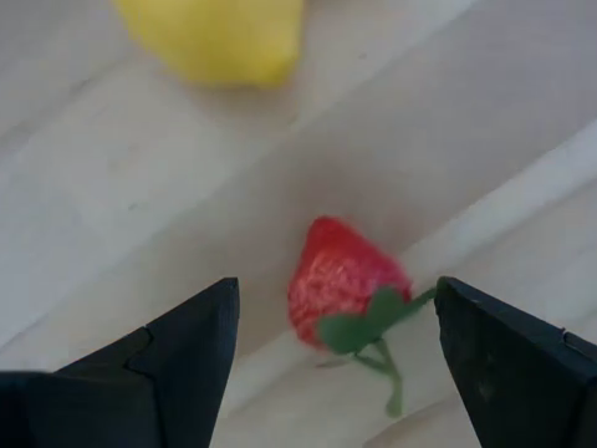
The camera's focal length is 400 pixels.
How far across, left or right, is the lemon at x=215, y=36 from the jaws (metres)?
Left 0.027m

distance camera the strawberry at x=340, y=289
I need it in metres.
0.096m

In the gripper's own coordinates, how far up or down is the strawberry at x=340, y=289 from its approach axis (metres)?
Up 0.009m

